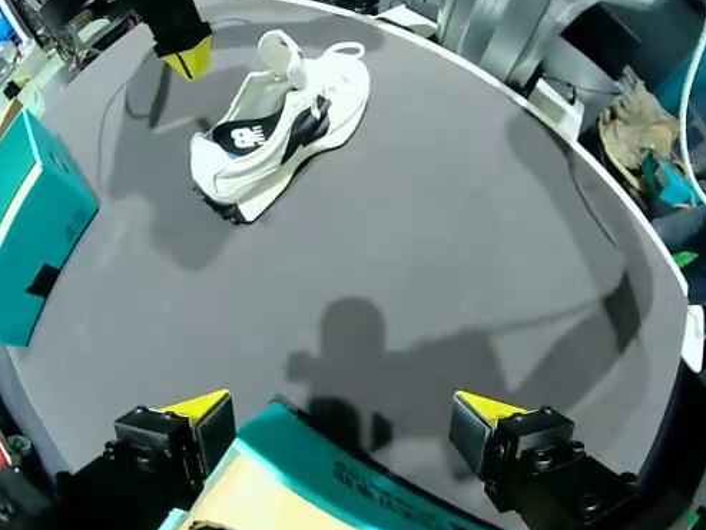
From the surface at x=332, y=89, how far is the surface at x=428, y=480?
48.1 cm

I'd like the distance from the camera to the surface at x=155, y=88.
42.2 cm

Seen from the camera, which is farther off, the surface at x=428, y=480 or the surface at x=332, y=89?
the surface at x=332, y=89

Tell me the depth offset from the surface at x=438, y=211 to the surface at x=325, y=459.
-14.1 cm

